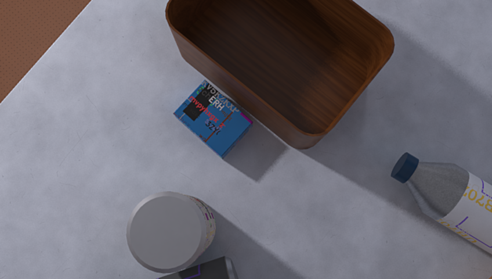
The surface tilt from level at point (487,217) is 15°.
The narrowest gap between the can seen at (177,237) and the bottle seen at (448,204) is 18.8 centimeters.
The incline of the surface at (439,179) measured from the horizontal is 30°.
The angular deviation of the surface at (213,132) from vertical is 90°.
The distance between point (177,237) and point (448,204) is 26.1 centimeters.
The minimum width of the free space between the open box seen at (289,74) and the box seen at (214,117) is 0.7 centimeters.
